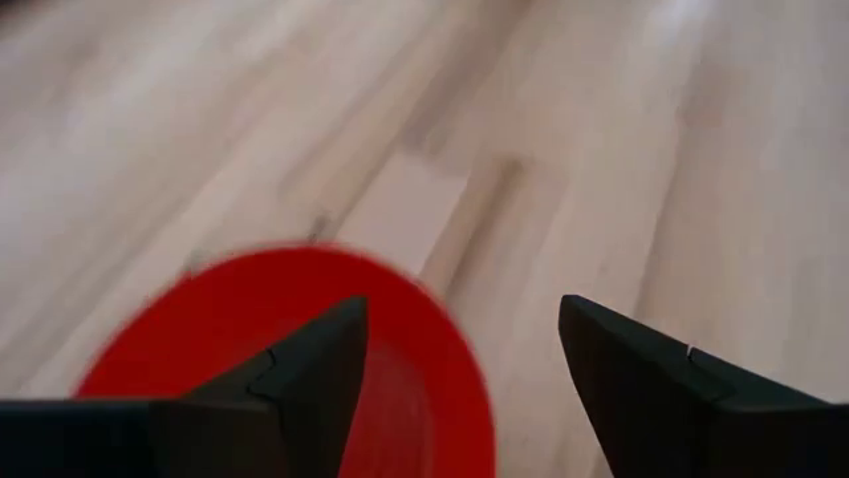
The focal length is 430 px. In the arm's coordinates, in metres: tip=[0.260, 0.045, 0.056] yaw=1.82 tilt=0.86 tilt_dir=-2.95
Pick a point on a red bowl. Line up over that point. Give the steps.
Red bowl: pixel (399, 433)
Where the gripper would land: (444, 374)
Gap right in the picture ≈ -0.017 m
Gap up in the picture ≈ -0.021 m
Picture right, in the arm's axes = (cos(yaw), sin(yaw)) = (cos(1.82), sin(1.82)) = (-0.247, 0.969)
Picture up, in the arm's axes = (-sin(yaw), cos(yaw)) = (-0.969, -0.247)
Move = gap right × picture right + gap up × picture up = -0.017 × (-0.247, 0.969) + (-0.021) × (-0.969, -0.247) = (0.025, -0.011) m
Goal = tip + move = (0.260, 0.045) + (0.025, -0.011) = (0.285, 0.034) m
Distance to move = √(0.025² + (-0.011)²) = 0.027 m
Lined up to begin with (within 0.02 m)? 0.027 ≥ 0.02, so no
